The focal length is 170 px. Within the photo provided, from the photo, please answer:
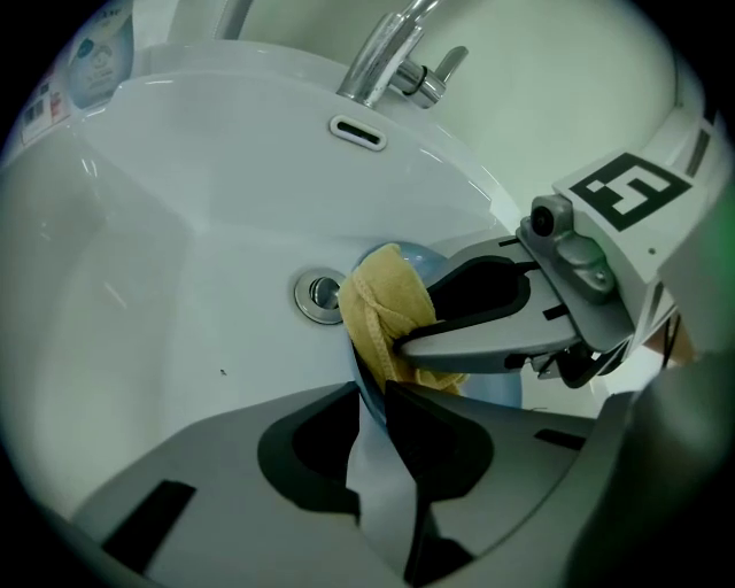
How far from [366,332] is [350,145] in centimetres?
15.6

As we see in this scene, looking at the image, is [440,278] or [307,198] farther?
[307,198]

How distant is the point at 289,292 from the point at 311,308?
0.024 metres

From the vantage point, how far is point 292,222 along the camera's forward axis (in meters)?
0.157

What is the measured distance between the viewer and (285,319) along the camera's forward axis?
0.436ft

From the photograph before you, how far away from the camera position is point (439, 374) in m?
0.114

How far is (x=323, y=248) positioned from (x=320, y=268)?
0.085 ft

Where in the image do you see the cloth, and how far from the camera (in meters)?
(385, 316), 0.099 meters

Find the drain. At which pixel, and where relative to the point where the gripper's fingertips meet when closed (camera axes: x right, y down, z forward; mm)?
(319, 295), offset (-54, -53, 47)

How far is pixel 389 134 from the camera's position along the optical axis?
125 mm

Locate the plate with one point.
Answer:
(496, 389)

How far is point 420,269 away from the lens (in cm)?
22.2

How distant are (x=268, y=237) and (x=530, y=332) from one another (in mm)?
212

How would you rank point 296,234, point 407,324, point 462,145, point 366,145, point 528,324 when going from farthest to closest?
point 462,145
point 296,234
point 366,145
point 407,324
point 528,324

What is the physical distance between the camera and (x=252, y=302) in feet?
0.403

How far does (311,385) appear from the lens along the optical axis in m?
0.119

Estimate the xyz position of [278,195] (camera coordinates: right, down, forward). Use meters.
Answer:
(-0.083, -0.091, 0.135)

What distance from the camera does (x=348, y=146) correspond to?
124mm

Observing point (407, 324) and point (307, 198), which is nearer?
point (407, 324)

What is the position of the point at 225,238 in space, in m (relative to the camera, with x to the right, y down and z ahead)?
(-0.133, -0.053, 0.130)
